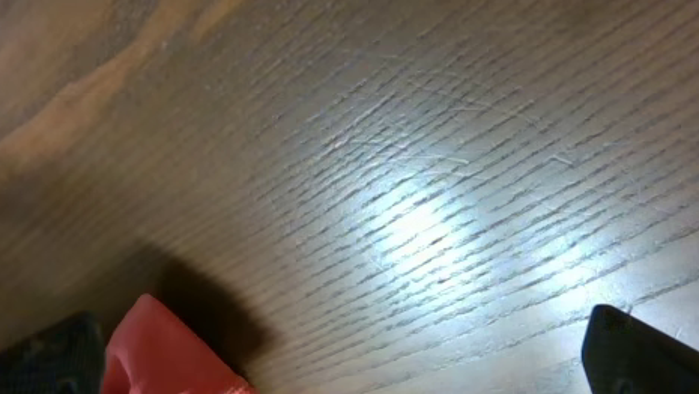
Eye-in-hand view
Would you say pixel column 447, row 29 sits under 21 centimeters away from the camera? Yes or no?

yes

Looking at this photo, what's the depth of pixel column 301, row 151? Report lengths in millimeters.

170

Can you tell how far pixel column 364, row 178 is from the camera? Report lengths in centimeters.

17.1

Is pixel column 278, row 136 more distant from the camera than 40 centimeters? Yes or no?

no

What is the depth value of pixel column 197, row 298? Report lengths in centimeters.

21.2

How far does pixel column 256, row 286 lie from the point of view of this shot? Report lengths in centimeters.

20.3

